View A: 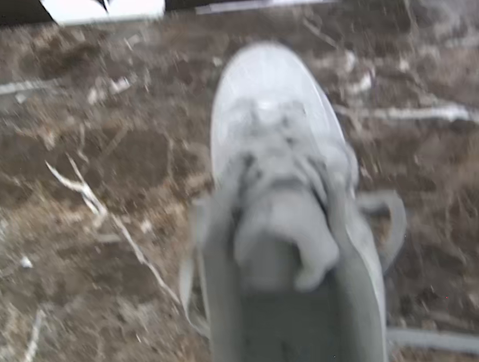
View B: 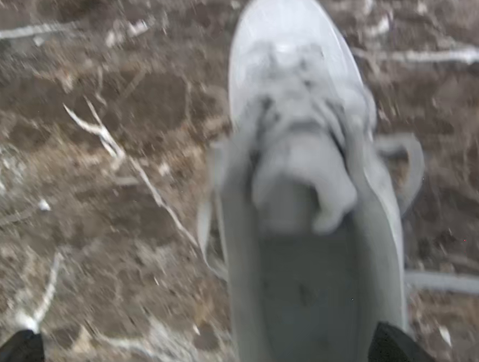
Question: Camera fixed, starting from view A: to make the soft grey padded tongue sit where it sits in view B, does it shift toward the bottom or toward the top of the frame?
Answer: toward the top

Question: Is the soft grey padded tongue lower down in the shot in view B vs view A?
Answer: no

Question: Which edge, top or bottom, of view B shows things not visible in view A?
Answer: bottom

